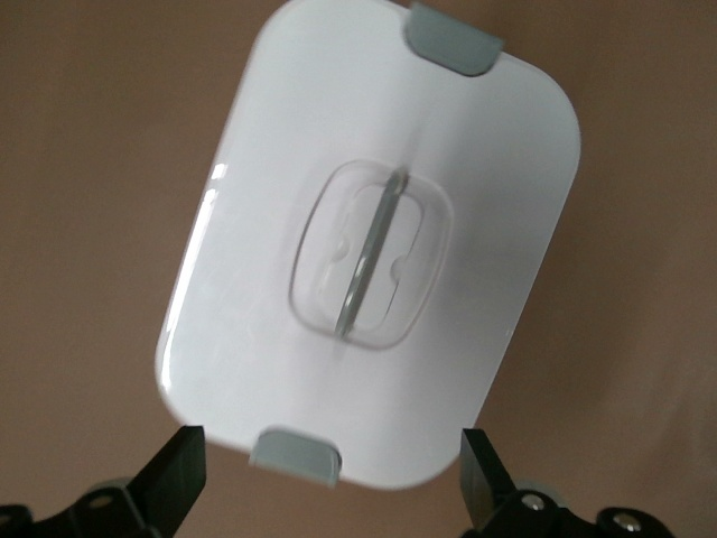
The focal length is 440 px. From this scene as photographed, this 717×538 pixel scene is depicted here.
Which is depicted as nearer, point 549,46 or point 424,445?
point 424,445

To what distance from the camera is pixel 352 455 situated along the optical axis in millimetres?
313

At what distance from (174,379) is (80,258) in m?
0.193

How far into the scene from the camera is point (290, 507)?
454 mm

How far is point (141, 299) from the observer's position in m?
0.411

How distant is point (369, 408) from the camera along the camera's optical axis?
0.310 metres

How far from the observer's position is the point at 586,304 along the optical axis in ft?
1.417

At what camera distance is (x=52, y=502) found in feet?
1.422

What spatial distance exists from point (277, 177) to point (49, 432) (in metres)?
0.358

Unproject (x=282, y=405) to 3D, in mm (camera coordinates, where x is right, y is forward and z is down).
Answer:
(-55, 304, 92)

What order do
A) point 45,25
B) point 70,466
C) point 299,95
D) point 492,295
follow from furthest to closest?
point 70,466 > point 45,25 > point 492,295 > point 299,95

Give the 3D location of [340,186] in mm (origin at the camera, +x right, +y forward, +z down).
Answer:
(-15, 300, -60)

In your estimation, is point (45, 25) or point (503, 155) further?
point (45, 25)

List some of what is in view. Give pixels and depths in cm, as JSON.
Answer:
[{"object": "lid", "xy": [269, 280], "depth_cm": 29.1}]

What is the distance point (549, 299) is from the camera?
427 mm

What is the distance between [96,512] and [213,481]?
15.30 inches

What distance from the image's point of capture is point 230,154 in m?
0.281

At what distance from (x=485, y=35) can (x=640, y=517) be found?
0.290m
